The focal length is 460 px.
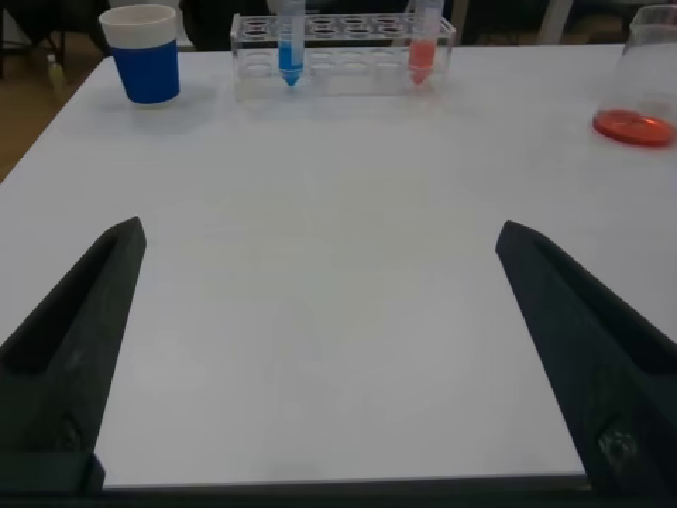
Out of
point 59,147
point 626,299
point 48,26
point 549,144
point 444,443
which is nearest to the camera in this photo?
point 444,443

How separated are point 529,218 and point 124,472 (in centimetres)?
32.8

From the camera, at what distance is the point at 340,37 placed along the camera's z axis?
51.3cm

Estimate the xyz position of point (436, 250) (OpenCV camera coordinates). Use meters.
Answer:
(0.069, -0.003, 0.339)

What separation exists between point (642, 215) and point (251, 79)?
0.396m

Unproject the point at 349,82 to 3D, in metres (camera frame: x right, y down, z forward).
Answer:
(0.011, -0.201, 0.537)

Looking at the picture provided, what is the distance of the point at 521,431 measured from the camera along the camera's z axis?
0.790 ft

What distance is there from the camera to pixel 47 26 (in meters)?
2.307

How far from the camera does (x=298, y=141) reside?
1.449ft

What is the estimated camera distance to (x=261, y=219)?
0.351 meters

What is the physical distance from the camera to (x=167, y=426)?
0.733ft

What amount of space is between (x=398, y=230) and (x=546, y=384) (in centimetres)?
14.4

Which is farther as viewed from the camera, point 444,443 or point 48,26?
point 48,26

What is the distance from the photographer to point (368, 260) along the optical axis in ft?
1.069

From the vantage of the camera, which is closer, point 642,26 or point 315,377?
point 315,377

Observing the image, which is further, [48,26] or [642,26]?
[48,26]

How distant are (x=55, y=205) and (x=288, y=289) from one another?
0.213 metres

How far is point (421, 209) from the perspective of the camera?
37.5 centimetres

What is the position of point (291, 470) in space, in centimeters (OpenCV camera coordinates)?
(-2.3, 10.2, 21.4)

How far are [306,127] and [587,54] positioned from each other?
17.11 inches

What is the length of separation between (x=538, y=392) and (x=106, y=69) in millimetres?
586

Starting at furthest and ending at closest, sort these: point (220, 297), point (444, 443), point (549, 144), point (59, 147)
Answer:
point (549, 144) > point (59, 147) > point (220, 297) > point (444, 443)

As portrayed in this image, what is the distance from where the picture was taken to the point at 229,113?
1.565 feet
